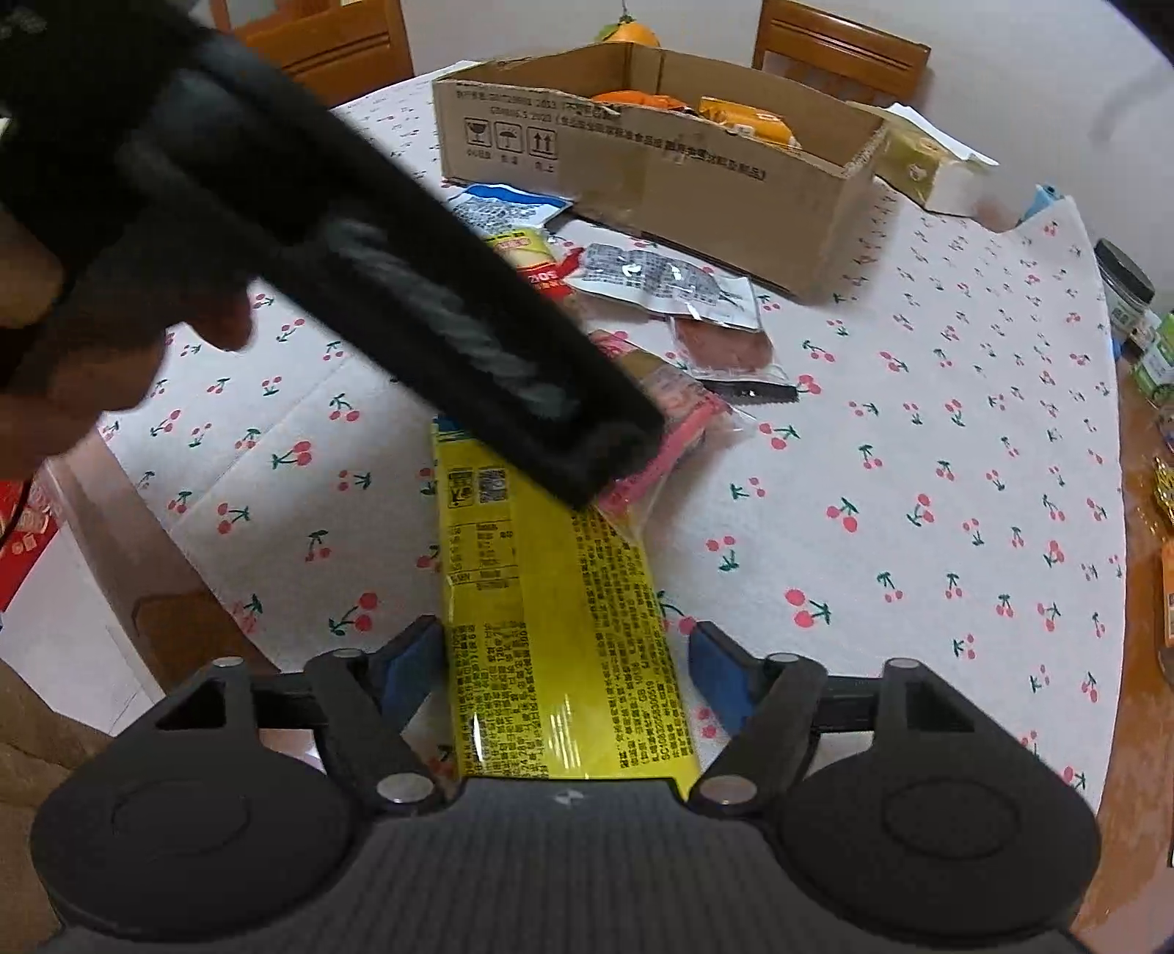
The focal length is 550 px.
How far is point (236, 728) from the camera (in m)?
0.06
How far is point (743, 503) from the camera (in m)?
0.19
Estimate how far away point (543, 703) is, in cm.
12.4
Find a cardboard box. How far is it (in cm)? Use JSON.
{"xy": [768, 210], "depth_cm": 22.2}
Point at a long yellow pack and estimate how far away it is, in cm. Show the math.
Position in the image: (560, 664)
Endpoints: (444, 615), (655, 598)
Size in the image = sqrt((655 - 444)**2 + (615 - 598)**2) = 212 px
True size ~ 5.4 cm
Depth = focal length * true size / size in the image = 550 * 5.4 / 212 = 14.0 cm
